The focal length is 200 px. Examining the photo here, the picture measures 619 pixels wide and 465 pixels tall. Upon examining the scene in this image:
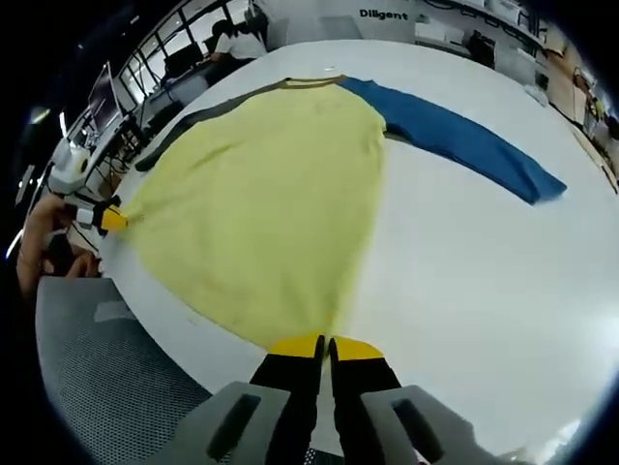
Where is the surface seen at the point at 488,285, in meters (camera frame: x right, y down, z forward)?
(0.134, 0.034, 0.120)

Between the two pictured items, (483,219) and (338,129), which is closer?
(483,219)

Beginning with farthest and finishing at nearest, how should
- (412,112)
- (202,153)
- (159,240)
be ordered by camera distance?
(202,153), (412,112), (159,240)

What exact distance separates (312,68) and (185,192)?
42.3cm

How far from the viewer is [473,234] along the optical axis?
14.0 cm

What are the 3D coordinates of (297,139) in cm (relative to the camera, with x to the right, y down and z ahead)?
(-2.8, -12.1, 21.9)

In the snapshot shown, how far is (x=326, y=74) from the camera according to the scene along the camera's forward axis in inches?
12.94

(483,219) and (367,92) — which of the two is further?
(367,92)

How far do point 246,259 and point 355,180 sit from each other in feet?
0.388

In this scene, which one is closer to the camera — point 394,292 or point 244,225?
point 394,292

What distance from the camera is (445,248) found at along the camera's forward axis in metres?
0.140

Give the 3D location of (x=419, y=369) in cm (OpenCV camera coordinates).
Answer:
(6.7, 8.6, 10.7)

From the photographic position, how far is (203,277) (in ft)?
0.527

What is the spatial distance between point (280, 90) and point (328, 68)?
0.518 ft

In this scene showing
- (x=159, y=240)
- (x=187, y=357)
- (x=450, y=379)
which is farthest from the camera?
(x=159, y=240)

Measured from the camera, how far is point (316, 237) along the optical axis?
0.528ft

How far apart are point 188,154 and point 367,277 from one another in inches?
12.45

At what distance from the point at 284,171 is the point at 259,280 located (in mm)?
112

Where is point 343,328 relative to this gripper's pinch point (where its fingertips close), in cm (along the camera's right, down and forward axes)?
(0.4, 0.3, 0.1)

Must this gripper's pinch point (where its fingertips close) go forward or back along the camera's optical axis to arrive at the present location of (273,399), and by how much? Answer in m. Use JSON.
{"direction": "back", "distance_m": 0.076}

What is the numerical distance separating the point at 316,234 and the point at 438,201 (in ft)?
0.369

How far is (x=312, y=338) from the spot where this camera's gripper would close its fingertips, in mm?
31

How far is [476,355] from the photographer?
0.100 meters

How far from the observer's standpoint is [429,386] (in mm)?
100

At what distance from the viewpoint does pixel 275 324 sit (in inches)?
5.37

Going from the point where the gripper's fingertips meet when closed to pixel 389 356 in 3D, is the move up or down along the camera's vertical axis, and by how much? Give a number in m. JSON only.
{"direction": "down", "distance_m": 0.020}

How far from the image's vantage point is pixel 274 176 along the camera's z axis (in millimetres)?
197
